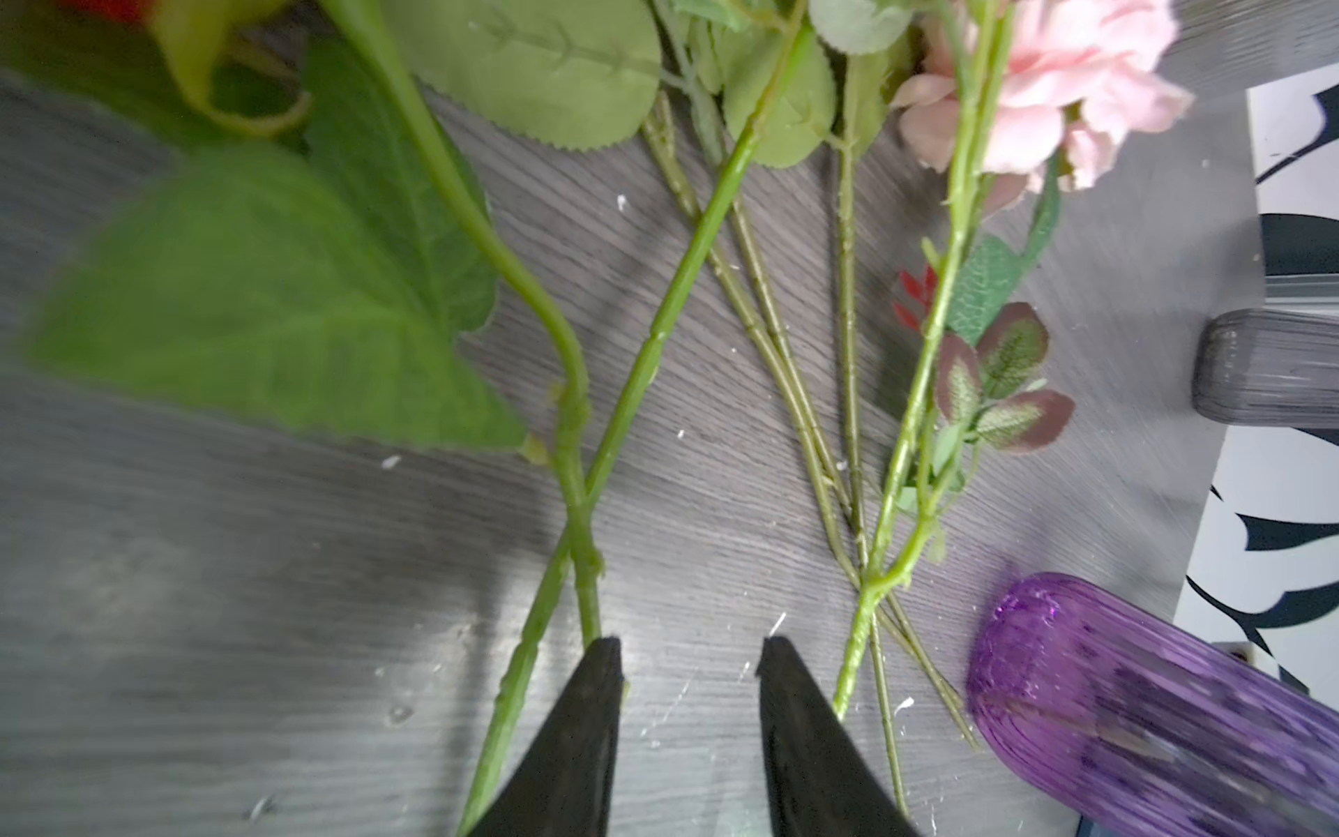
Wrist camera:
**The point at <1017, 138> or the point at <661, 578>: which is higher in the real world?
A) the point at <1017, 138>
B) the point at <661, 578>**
A

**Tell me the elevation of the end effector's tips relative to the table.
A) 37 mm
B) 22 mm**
A

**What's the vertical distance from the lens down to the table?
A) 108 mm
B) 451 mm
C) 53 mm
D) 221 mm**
A

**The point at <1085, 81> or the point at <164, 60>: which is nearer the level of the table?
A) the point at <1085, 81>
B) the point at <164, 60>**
B

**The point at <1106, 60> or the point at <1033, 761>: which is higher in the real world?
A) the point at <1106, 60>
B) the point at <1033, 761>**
A

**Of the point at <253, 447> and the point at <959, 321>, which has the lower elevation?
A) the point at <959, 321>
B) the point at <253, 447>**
B

